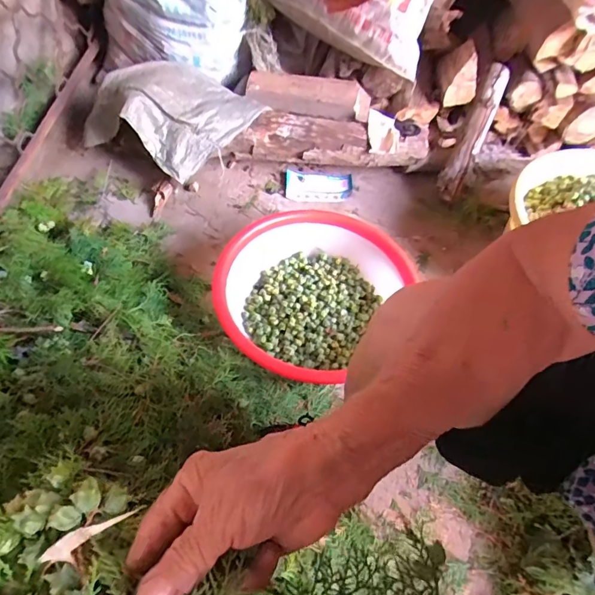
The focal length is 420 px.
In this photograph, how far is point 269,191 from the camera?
1013 mm

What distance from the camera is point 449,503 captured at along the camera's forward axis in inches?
26.53

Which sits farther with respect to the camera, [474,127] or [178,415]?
[474,127]

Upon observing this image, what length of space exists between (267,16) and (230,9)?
0.261ft

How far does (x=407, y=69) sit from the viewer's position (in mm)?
931

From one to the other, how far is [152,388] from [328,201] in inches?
25.75

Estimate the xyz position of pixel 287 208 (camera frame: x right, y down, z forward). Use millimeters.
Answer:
(-25, -210, 992)

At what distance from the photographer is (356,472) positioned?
22.9 centimetres

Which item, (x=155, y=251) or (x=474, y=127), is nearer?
(x=155, y=251)

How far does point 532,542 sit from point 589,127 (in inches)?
38.55

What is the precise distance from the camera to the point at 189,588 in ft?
0.68

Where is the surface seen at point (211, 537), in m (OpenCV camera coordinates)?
(-0.043, 0.120, 0.211)

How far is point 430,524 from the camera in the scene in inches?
25.87

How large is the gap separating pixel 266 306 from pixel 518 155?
804 millimetres

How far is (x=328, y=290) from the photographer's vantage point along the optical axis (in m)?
0.83

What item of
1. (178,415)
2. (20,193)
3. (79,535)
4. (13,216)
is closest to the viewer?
(79,535)

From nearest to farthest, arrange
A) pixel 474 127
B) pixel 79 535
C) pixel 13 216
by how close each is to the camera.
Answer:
pixel 79 535
pixel 13 216
pixel 474 127

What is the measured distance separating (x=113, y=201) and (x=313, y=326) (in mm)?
551

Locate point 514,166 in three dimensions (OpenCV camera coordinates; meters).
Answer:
(0.539, -0.327, 1.049)

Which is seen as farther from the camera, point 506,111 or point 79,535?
point 506,111

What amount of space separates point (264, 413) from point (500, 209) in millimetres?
763

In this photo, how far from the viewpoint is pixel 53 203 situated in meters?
0.93

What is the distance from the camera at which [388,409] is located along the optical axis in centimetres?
23.8
